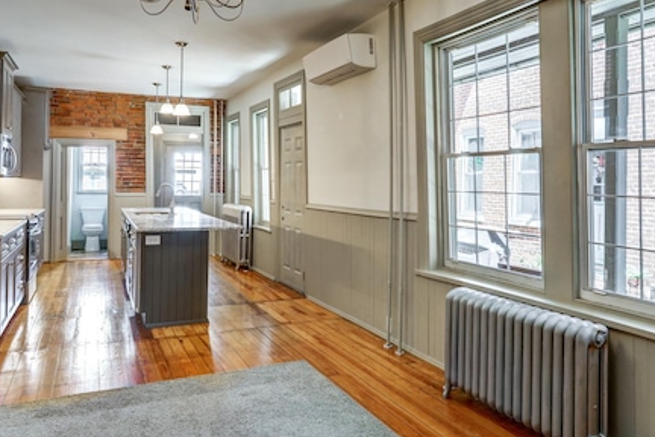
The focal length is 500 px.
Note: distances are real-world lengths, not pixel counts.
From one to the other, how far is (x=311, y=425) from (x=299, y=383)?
567mm

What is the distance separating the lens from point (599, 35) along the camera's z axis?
8.24 feet

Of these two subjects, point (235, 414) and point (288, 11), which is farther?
point (288, 11)

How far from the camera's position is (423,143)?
3.57 meters

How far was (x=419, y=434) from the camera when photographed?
8.65 feet

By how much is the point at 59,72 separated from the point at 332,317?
4.86 meters

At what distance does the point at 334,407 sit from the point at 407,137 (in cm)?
200

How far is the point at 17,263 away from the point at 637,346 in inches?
189

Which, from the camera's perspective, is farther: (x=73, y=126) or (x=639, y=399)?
(x=73, y=126)

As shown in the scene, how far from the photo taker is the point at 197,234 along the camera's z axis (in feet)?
14.8

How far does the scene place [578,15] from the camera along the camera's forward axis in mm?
2564

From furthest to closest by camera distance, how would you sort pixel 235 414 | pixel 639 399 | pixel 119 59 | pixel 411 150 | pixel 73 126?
1. pixel 73 126
2. pixel 119 59
3. pixel 411 150
4. pixel 235 414
5. pixel 639 399

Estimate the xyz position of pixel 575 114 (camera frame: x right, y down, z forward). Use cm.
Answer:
(129, -54, 257)

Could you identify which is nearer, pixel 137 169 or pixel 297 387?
pixel 297 387

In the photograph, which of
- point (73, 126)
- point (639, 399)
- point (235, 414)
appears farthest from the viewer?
point (73, 126)

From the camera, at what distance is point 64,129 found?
7690 mm

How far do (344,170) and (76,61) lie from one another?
143 inches

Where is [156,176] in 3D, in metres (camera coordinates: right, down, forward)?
(-2.84, -0.70, 8.21)

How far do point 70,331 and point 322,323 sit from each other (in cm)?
220

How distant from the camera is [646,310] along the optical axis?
2.33 m

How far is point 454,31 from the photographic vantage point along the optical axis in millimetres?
3294

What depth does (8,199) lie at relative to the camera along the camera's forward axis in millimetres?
7008

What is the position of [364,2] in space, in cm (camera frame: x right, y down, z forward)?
(29, -172, 388)
